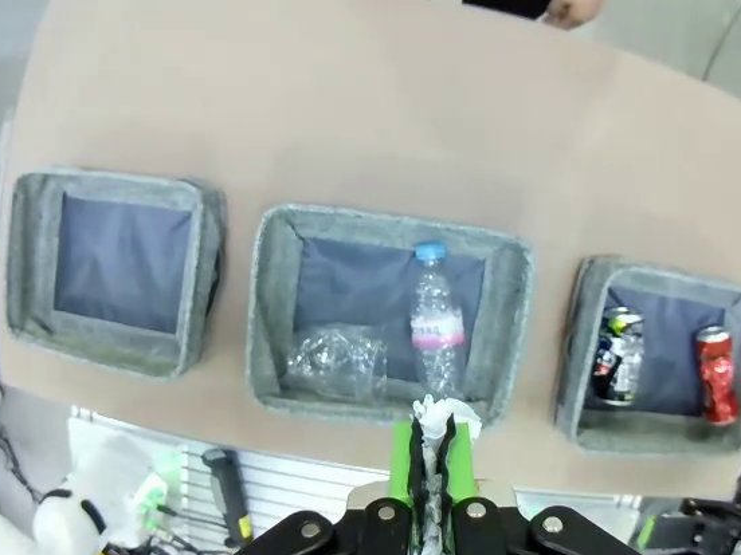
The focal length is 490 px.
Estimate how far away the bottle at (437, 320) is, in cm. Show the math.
True size ≈ 5.6 cm
Endpoints: (411, 320), (462, 320)
Apparent size = 462 - 411 = 51 px
Distance = focal length · true size / apparent size = 490 · 5.6 / 51 = 53.8 cm
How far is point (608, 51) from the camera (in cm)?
51.2
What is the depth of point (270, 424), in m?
0.596
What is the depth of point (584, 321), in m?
0.527
